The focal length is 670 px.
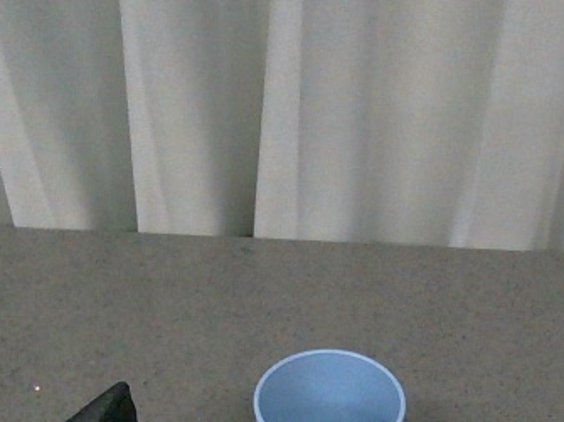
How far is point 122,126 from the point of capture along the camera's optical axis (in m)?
0.692

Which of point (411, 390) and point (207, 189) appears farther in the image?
point (207, 189)

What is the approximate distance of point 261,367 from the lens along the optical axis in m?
0.513

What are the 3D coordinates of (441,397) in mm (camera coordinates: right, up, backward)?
(117, -137, -474)

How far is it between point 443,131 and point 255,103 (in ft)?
0.600

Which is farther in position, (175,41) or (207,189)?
(207,189)

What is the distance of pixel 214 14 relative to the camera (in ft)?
2.026

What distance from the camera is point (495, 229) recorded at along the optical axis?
660 mm

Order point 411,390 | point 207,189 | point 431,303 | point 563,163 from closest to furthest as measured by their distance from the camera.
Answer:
point 411,390 → point 431,303 → point 563,163 → point 207,189

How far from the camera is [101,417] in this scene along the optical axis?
89 millimetres

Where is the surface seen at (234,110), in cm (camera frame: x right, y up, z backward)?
(-4.4, 9.6, -66.4)

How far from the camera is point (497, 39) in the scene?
57.2 cm

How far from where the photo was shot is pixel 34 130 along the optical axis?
2.172 ft

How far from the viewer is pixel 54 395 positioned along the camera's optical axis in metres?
0.494

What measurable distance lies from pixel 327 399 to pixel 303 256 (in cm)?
28.8

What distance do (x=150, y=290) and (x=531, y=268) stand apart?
1.182 feet

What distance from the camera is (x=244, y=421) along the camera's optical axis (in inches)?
18.16

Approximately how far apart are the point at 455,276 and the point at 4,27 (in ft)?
1.497

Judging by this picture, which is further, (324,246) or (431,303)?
(324,246)

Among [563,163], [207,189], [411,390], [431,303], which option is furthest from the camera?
[207,189]

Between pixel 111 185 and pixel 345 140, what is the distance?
259mm

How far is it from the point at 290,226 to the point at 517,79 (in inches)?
10.25

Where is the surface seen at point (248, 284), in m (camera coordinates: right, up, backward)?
(-0.030, -0.069, -0.619)
